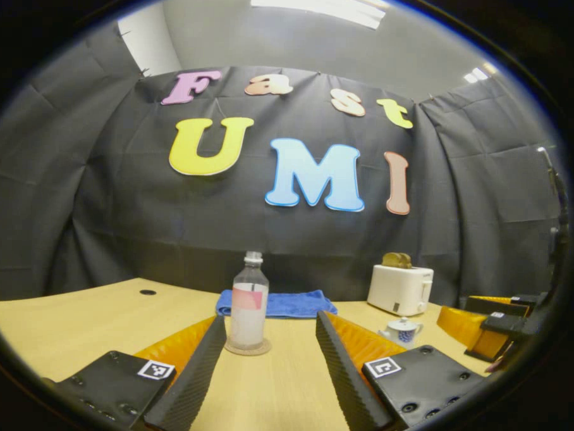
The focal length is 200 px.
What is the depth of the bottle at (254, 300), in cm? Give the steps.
True size: about 6.5 cm
Opposite edges: (231, 298), (267, 302)
Size in the image = sqrt((267 - 231)^2 + (302 - 298)^2) = 36 px
Distance = focal length * true size / size in the image = 200 * 6.5 / 36 = 36.1 cm
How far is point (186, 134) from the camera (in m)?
0.76
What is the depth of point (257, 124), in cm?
77.0
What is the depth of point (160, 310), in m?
0.47
